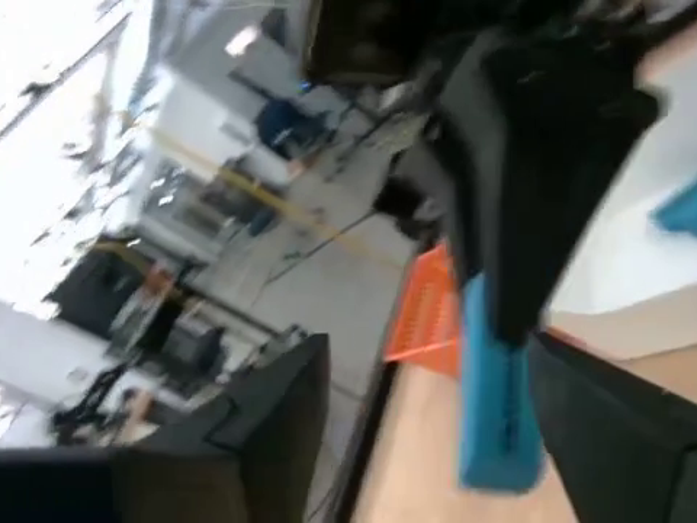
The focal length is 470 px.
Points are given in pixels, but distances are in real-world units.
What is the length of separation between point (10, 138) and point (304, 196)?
8.387ft

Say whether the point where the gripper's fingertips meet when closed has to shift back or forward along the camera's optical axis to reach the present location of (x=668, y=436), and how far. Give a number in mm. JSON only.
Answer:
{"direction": "back", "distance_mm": 50}

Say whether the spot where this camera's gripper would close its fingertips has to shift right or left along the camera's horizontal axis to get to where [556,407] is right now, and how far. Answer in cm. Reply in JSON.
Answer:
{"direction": "right", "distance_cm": 2.2}

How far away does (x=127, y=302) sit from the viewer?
114.30 inches

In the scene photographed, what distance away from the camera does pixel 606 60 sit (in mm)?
124

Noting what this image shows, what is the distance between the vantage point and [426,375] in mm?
441

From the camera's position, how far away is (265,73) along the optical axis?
4.541m

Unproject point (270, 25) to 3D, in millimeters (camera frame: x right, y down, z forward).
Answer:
(-693, -2128, 4300)

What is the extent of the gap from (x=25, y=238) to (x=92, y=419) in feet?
5.922

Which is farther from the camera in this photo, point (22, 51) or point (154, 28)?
point (154, 28)

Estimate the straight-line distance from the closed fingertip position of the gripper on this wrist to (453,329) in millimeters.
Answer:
345

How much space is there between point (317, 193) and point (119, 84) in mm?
2093

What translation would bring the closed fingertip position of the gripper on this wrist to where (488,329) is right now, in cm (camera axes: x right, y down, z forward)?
(2.0, -0.2, 1.8)

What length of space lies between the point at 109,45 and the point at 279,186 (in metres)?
1.901

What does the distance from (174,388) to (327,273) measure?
1.381 metres

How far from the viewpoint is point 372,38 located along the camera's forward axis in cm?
16.5

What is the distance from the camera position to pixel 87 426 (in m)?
2.666

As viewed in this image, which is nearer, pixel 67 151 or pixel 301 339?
pixel 301 339

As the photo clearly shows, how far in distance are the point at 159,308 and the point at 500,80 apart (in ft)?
9.998

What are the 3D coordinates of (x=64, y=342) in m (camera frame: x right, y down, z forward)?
(-2.011, 0.574, 3.461)

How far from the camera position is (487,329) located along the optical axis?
0.127m

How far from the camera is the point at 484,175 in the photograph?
0.133m

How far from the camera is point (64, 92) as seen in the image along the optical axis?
3.809 m

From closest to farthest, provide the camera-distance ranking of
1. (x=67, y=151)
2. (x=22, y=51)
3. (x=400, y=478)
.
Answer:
(x=400, y=478) → (x=22, y=51) → (x=67, y=151)

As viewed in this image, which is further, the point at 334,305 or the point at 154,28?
the point at 154,28

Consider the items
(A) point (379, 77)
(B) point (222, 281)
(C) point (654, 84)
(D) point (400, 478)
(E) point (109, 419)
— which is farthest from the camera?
(B) point (222, 281)

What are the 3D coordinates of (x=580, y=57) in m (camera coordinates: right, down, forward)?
(0.063, -0.055, 0.122)
